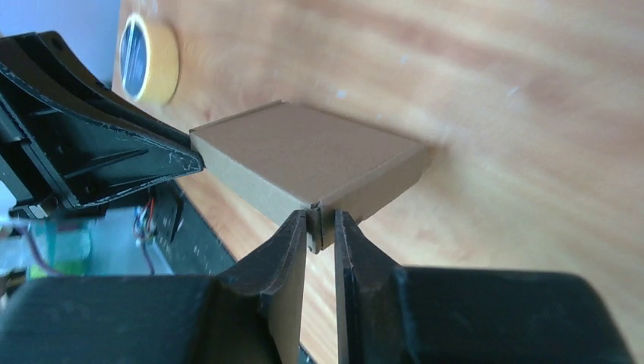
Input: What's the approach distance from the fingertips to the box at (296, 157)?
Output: I'd say 0.039 meters.
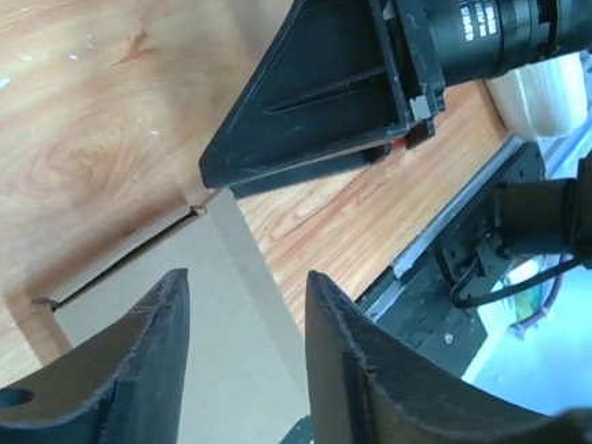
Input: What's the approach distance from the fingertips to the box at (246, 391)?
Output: I'd say 0.036 meters.
